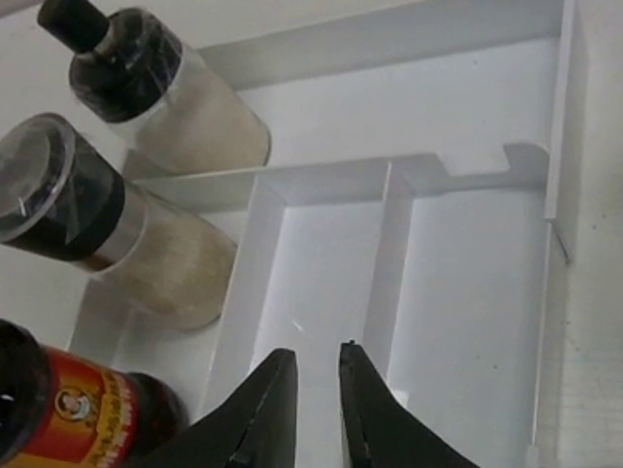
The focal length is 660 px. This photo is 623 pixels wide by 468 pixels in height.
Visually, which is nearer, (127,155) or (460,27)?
(460,27)

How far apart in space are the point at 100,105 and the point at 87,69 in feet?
0.06

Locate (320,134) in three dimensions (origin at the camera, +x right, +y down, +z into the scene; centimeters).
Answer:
(0.6, -6.0, 40.0)

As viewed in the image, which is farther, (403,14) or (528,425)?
(403,14)

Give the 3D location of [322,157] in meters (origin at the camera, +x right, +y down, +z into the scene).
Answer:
(0.007, -0.045, 0.391)

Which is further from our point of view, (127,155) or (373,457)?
(127,155)

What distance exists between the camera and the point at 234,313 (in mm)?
346

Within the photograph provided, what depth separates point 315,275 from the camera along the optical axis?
0.35 m

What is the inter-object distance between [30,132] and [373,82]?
196 mm

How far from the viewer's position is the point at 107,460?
0.989 ft

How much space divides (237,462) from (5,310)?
454 millimetres

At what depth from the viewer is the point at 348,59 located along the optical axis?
0.40m

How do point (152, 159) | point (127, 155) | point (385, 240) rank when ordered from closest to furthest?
1. point (385, 240)
2. point (152, 159)
3. point (127, 155)

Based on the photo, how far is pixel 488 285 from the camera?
11.94 inches

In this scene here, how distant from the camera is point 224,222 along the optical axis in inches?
15.92

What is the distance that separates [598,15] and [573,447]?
224 millimetres

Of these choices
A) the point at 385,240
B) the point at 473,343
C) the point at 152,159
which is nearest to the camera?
the point at 473,343

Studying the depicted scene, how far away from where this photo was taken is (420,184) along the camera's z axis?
0.33 meters

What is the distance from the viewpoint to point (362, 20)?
1.226 ft

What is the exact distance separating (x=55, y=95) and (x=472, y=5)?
0.38 metres

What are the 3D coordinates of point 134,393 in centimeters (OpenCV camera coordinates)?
(-8.8, 7.9, 32.3)

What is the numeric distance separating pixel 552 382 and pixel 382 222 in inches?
4.36

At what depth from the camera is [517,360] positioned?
28.2 cm
